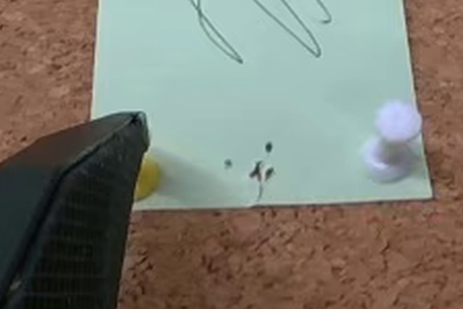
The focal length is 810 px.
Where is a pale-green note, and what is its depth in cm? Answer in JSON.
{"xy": [252, 13], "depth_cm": 13.4}
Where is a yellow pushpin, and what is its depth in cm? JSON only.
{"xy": [155, 176], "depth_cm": 11.5}
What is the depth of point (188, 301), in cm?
10.5
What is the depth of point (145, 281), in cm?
10.6
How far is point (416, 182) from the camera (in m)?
0.116
